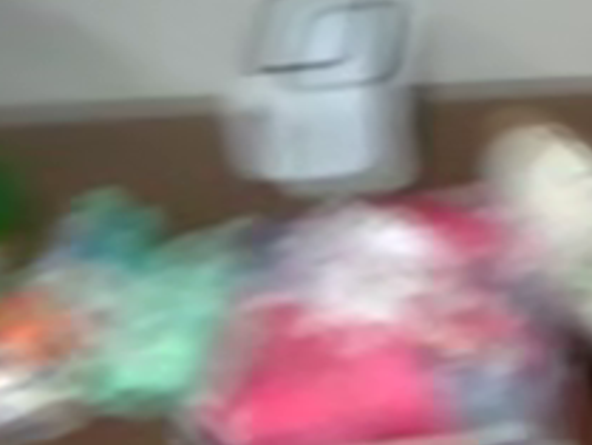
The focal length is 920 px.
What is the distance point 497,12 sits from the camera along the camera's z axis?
1.980 ft

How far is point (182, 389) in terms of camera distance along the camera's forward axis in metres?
0.383

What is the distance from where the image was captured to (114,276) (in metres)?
0.437

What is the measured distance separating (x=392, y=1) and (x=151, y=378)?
34.3cm

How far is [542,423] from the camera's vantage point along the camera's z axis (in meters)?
0.319

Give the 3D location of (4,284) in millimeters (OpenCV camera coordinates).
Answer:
(-143, 29, 488)

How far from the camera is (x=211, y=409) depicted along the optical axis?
1.083 feet

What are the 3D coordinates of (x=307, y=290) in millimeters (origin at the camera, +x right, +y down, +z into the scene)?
(6, 25, 351)

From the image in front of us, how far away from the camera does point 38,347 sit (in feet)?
1.422

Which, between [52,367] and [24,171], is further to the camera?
[24,171]

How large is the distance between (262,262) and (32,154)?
0.373 m

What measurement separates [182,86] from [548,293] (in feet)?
1.465

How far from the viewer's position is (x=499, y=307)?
1.078ft

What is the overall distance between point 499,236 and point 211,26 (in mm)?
388

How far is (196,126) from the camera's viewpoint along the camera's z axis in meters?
0.682

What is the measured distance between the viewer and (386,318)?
1.079 feet

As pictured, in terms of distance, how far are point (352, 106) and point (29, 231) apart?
217mm

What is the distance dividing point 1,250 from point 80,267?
0.079 metres

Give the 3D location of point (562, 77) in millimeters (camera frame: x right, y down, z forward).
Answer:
(183, -99, 609)
